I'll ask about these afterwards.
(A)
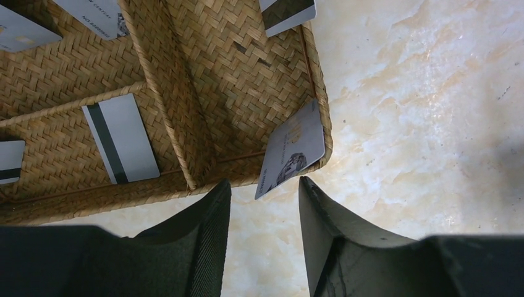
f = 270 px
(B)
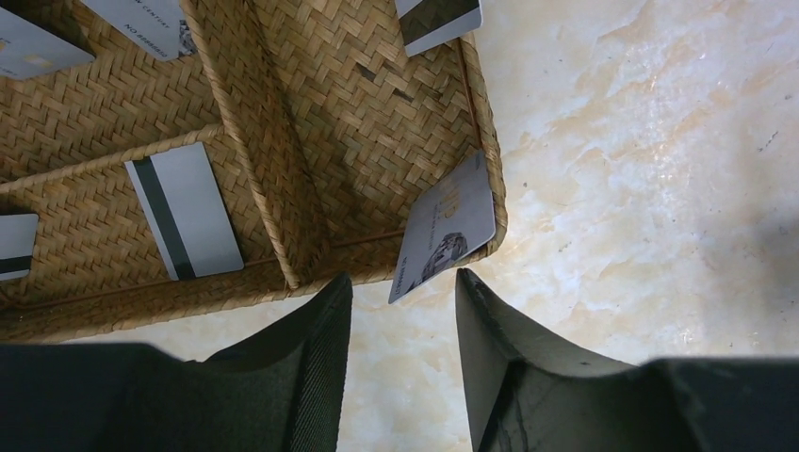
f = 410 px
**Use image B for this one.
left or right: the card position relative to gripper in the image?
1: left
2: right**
1: left

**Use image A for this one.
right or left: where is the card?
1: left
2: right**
1: left

